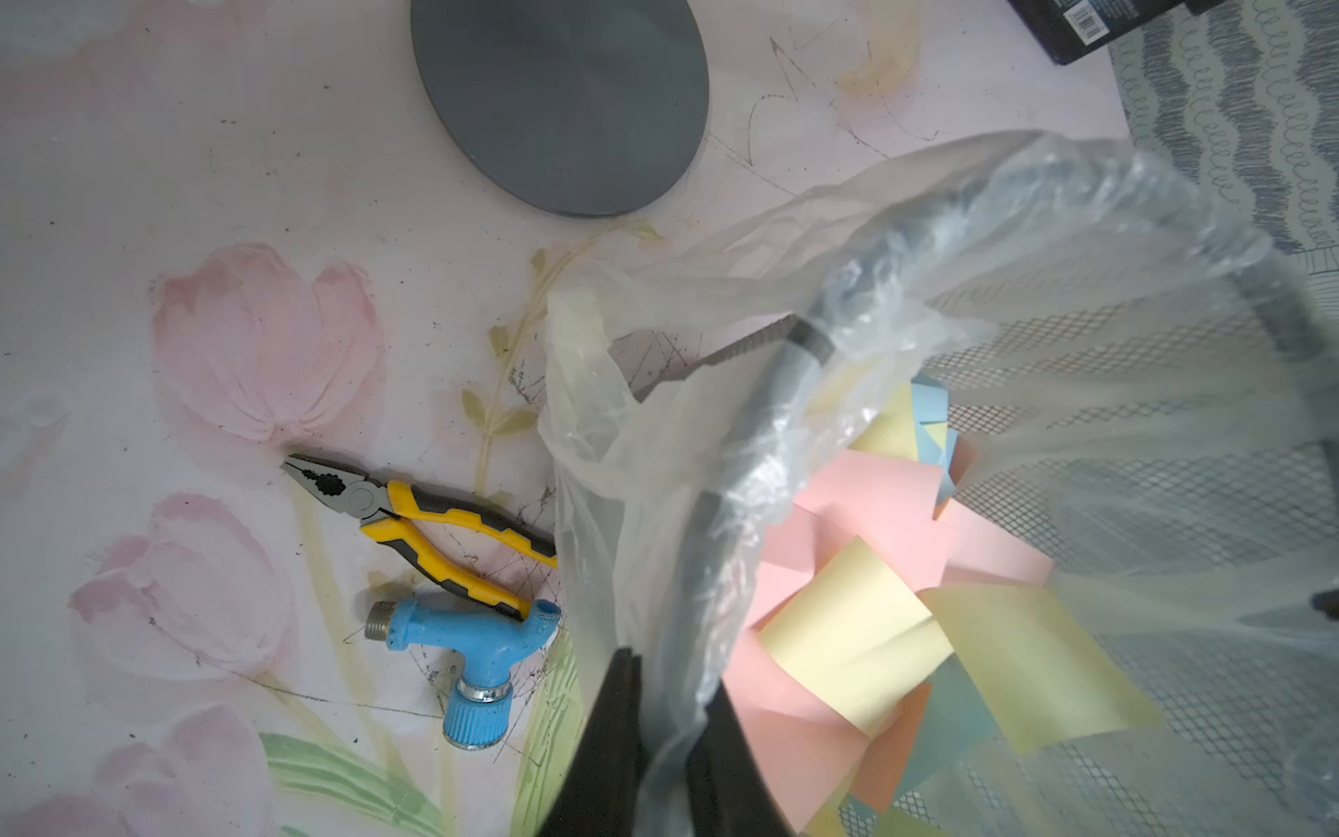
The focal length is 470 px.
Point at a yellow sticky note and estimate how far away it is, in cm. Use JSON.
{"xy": [1057, 692], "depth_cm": 18.2}
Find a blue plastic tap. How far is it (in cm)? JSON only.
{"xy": [495, 640], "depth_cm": 29.0}
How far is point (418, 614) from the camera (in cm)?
28.0
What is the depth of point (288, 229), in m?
0.273
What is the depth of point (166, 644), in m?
0.256
